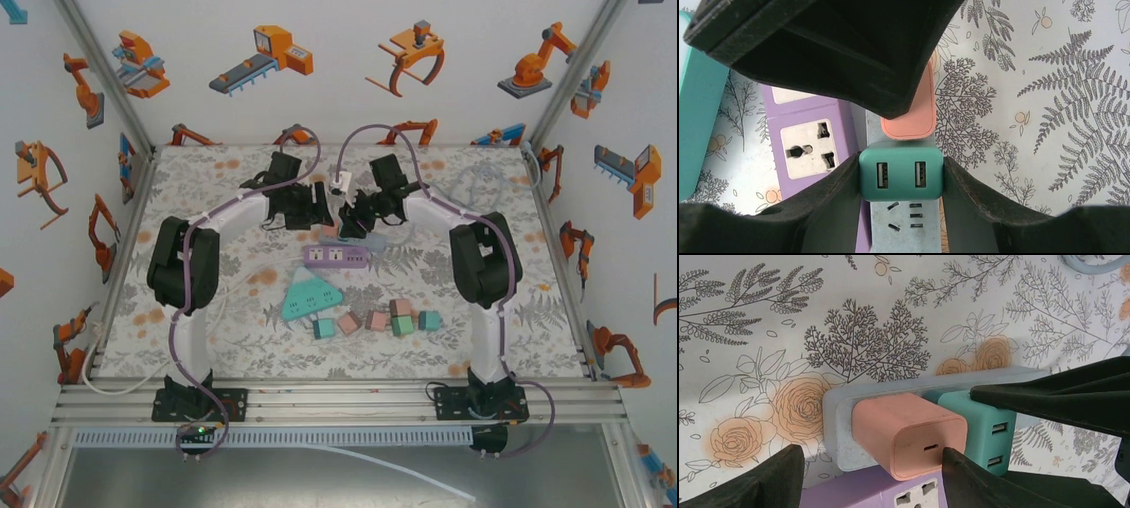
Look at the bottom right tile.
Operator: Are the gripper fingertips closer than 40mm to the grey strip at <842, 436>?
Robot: yes
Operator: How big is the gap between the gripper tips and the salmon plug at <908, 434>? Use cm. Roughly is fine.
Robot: About 2cm straight-line.
